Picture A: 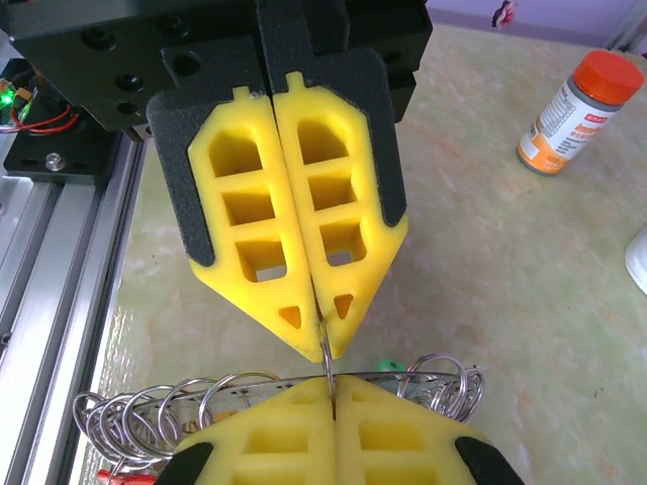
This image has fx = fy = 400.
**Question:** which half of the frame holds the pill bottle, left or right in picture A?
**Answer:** right

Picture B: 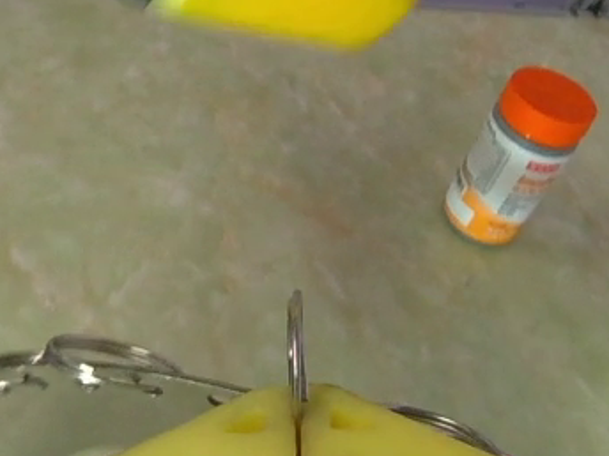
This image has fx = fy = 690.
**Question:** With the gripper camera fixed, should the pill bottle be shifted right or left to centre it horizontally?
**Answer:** left

